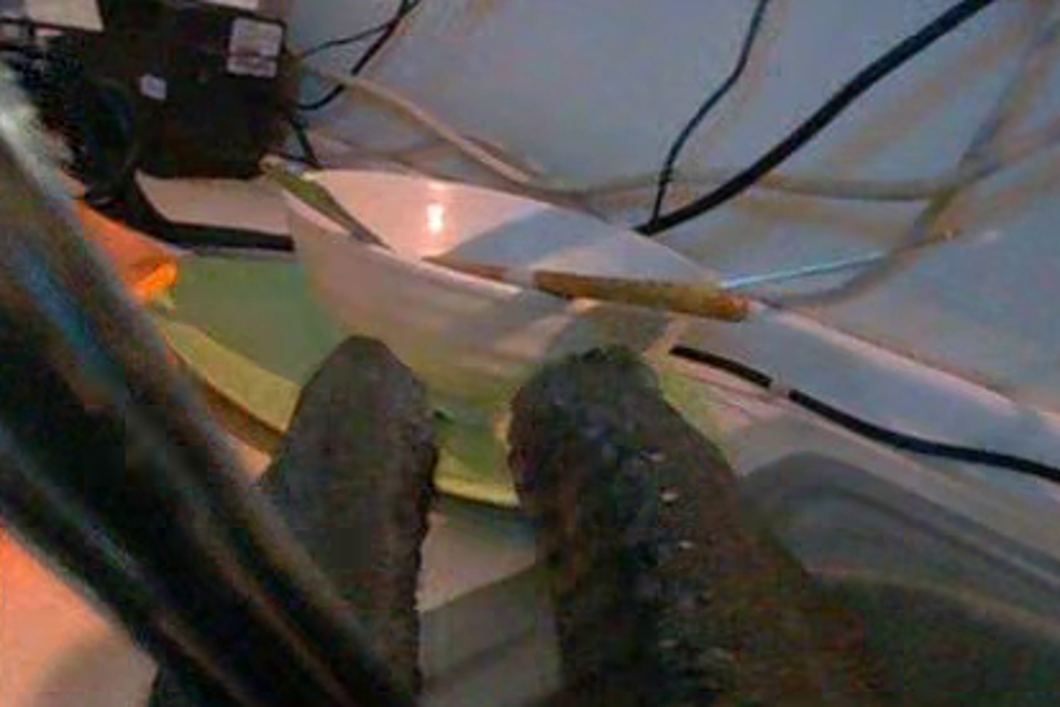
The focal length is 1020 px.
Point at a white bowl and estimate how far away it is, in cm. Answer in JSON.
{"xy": [472, 334], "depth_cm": 30.6}
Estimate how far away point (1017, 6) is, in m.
0.38
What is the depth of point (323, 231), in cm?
32.0
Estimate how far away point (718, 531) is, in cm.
6.8
